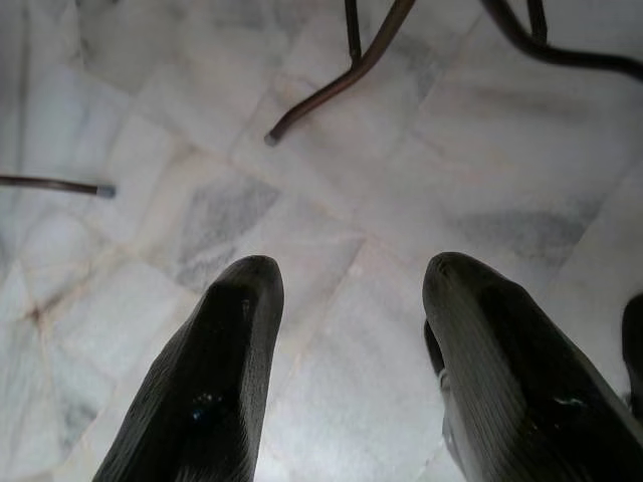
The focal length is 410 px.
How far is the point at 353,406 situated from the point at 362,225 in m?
0.303

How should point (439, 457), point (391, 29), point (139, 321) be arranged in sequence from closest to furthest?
1. point (391, 29)
2. point (439, 457)
3. point (139, 321)

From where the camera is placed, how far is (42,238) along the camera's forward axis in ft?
2.984

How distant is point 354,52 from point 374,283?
36.8 cm

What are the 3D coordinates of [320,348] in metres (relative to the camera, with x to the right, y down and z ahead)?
(-0.007, 0.184, 0.702)

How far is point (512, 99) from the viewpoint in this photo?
0.716 metres

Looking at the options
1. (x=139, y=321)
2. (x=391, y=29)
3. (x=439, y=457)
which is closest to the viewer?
(x=391, y=29)

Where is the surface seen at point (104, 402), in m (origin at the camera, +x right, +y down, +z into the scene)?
(-0.440, 0.321, 0.814)

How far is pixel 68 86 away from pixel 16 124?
164mm

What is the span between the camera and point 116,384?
32.04 inches

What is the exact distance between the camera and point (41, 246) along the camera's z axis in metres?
0.908

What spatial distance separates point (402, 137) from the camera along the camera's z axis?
0.727 metres

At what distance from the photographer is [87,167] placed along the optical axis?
35.58 inches

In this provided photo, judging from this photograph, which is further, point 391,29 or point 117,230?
point 117,230

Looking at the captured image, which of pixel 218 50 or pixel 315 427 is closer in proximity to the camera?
pixel 315 427

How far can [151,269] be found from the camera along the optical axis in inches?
32.63

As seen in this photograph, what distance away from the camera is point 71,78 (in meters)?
0.948

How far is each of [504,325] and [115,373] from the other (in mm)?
911

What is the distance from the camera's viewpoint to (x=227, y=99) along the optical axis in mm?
846

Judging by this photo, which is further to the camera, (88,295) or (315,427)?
(88,295)

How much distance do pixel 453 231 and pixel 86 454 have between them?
0.824 metres

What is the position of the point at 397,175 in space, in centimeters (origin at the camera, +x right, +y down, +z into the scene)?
(12.6, -11.6, 71.5)

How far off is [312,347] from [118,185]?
551 millimetres
